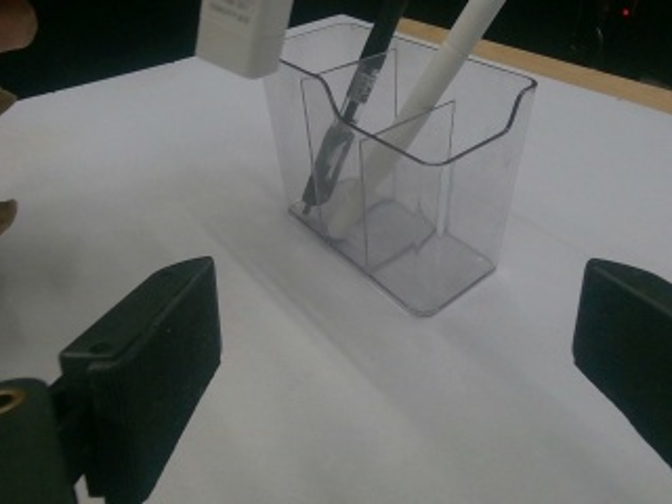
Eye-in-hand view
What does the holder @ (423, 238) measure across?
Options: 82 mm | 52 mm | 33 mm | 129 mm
129 mm
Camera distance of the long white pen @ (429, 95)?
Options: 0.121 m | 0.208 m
0.208 m
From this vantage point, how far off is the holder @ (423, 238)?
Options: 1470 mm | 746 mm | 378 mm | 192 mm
192 mm
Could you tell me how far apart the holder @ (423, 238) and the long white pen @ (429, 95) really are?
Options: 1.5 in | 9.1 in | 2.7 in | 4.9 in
2.7 in
